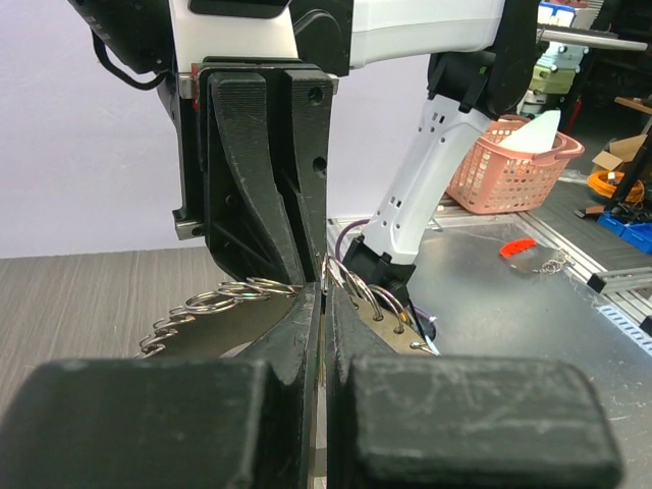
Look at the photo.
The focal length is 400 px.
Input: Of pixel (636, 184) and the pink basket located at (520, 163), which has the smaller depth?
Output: pink basket located at (520, 163)
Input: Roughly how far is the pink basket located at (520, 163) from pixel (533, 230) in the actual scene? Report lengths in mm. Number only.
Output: 162
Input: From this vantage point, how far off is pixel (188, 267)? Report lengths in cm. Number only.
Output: 67.2
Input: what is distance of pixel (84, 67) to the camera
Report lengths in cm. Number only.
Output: 55.9
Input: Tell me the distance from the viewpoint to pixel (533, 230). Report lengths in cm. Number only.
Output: 90.8
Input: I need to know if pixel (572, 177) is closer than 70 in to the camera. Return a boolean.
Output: False
